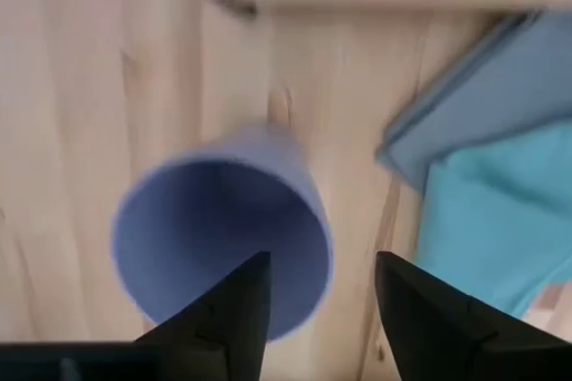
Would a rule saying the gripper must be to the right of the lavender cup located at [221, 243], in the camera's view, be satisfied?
yes
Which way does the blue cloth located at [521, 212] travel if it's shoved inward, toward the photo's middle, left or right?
left
